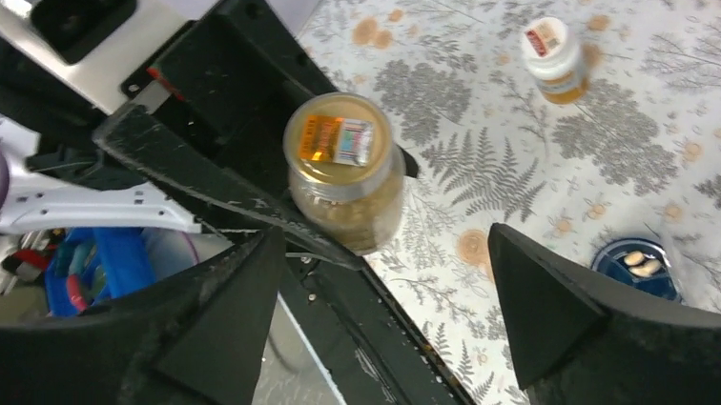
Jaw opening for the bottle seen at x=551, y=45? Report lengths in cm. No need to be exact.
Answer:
About 5 centimeters across.
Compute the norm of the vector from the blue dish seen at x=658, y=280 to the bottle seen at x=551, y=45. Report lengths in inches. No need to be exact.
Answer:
That's roughly 9 inches.
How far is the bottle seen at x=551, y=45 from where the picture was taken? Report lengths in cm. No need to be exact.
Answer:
About 35 centimeters from the camera.
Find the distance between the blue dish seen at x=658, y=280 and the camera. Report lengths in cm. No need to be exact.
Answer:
Somewhere near 35 centimeters.
